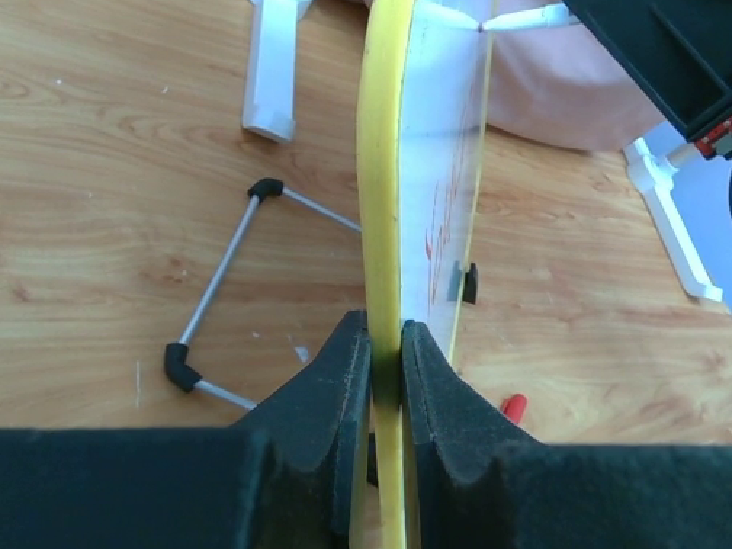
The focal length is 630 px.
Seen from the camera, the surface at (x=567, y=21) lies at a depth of 0.27 m.
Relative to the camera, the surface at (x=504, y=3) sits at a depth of 0.50 m.
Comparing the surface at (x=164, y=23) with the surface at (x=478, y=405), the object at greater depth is the surface at (x=164, y=23).
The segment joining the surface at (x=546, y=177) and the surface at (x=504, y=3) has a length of 0.20 m.
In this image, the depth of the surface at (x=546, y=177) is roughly 0.64 m.
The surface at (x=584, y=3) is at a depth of 0.26 m.
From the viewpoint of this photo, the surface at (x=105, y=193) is 0.34 m away.
